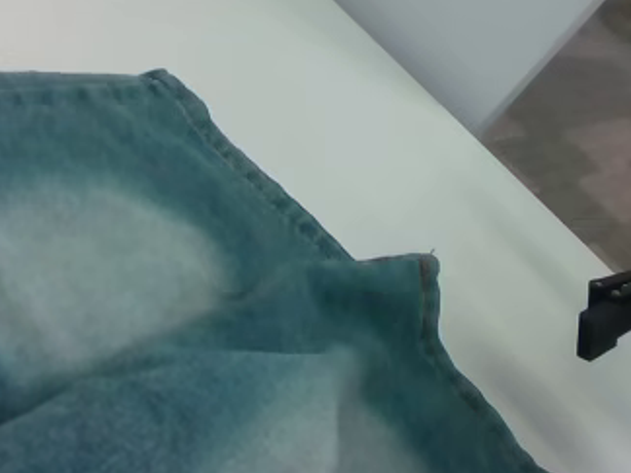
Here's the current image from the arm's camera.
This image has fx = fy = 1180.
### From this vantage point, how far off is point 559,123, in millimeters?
4254 mm

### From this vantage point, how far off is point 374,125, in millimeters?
774 mm

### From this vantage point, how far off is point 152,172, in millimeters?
518 mm

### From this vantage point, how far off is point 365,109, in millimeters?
783 mm

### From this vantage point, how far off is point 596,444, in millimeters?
612 mm

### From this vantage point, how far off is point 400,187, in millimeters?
714 mm

